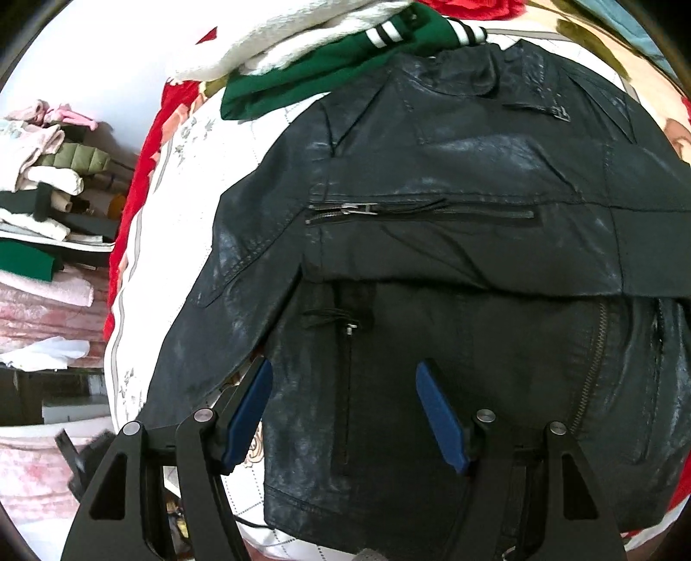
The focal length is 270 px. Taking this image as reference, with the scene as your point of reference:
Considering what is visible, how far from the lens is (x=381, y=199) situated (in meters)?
0.183

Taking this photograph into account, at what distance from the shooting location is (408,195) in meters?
0.174

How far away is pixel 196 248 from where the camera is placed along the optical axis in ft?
0.928

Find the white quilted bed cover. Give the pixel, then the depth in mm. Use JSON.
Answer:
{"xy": [172, 215], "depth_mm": 333}

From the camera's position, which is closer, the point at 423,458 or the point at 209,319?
the point at 423,458

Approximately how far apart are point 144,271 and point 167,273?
0.104 m

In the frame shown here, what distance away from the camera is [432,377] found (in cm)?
9.1

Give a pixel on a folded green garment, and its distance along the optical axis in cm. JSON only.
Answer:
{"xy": [311, 73], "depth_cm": 23.1}

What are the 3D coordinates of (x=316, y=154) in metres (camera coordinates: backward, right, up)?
(-0.216, -0.026, 0.121)

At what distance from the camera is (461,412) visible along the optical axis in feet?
0.228

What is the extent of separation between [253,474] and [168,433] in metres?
0.197

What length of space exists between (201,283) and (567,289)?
0.321 metres

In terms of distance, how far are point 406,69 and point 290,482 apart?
0.388 metres

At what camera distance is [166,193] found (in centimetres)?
36.0

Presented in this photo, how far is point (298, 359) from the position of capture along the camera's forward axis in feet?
0.639

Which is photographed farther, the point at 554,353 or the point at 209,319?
the point at 209,319

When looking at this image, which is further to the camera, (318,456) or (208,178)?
(208,178)

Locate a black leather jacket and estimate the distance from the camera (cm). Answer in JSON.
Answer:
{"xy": [454, 241], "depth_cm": 15.6}

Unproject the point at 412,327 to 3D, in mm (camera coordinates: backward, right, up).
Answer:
(-167, 44, -25)

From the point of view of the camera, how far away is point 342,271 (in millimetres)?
191
